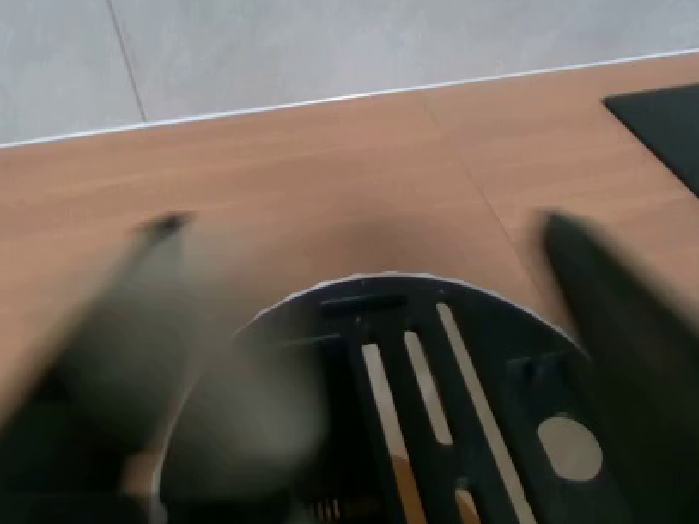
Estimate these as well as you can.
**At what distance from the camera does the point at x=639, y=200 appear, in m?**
roughly 0.566m

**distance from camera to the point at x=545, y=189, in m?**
roughly 0.571m

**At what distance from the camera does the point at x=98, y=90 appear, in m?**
roughly 0.585m

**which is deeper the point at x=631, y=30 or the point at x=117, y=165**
the point at x=631, y=30

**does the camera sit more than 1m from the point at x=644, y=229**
no

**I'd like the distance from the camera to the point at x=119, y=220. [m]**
roughly 0.505m

